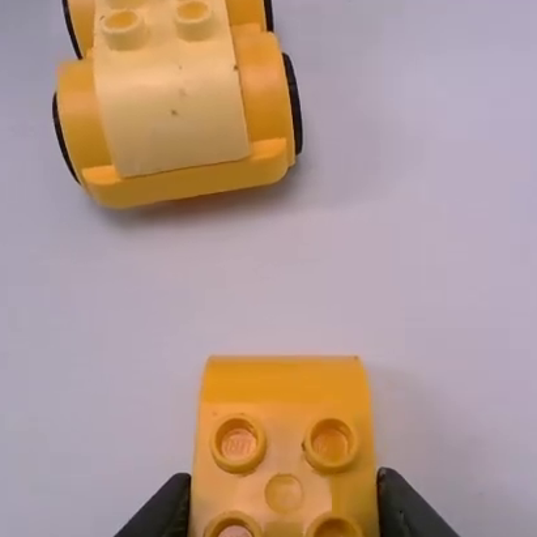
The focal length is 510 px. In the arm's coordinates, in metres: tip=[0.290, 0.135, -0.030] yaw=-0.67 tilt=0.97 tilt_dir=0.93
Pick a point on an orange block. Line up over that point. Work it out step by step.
Orange block: at (282, 387)
Spot straight below the gripper: (284, 500)
Error right in the image ≈ 0.000 m
Error up in the image ≈ 0.018 m
Image right, in the arm's axes = (cos(yaw), sin(yaw)) = (cos(-0.67), sin(-0.67)) = (0.784, -0.621)
Image up, in the arm's axes = (-sin(yaw), cos(yaw)) = (0.621, 0.784)
Move = error right × image right + error up × image up = 0.000 × (0.784, -0.621) + 0.018 × (0.621, 0.784) = (0.011, 0.014) m
Target = tip + move = (0.290, 0.135) + (0.011, 0.014) = (0.301, 0.149) m
Distance to move = √(0.011² + 0.014²) = 0.018 m
Lined up already (within 0.02 m)? 0.018 < 0.02, so yes
